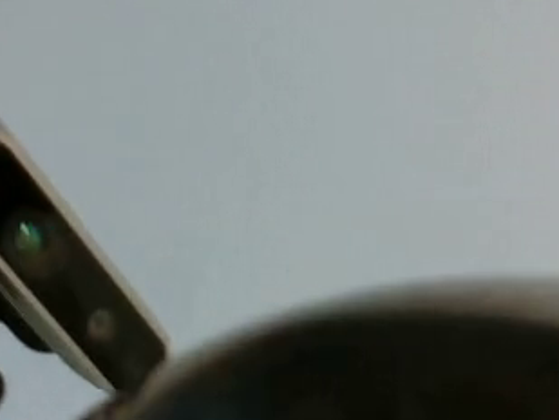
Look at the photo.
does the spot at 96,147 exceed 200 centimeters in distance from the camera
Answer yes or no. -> No
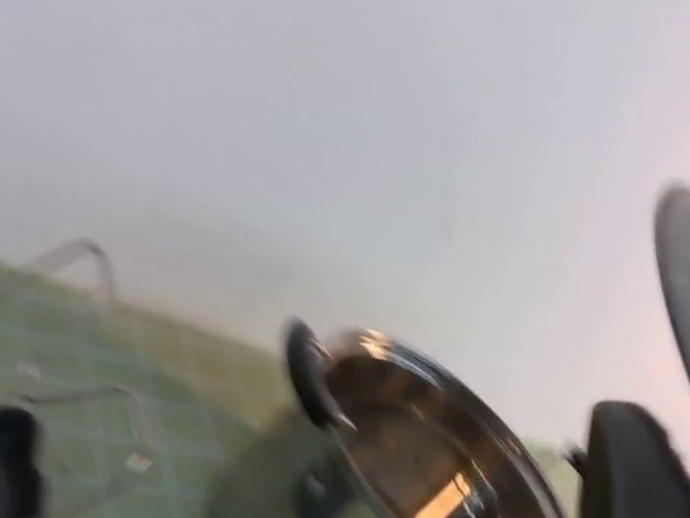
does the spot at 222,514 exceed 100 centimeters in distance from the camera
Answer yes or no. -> No
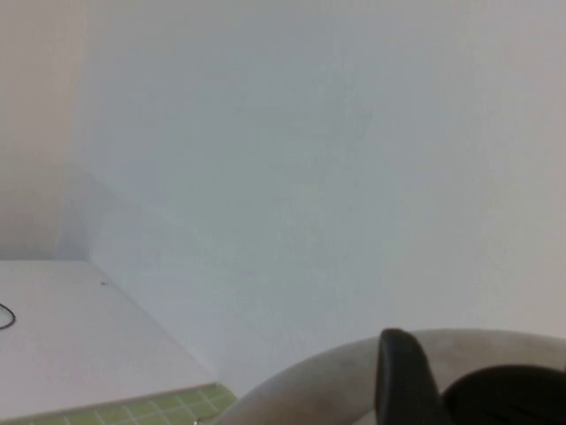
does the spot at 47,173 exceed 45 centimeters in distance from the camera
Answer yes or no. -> Yes
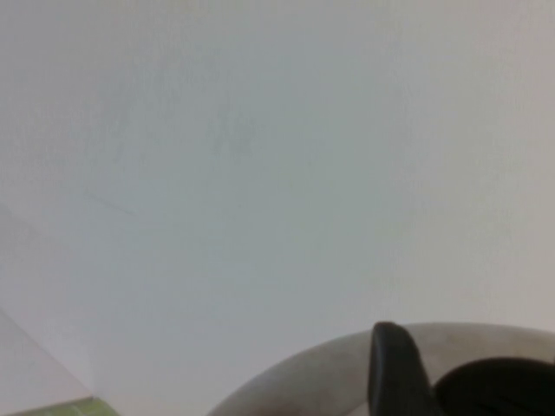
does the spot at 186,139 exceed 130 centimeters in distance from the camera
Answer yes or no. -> No
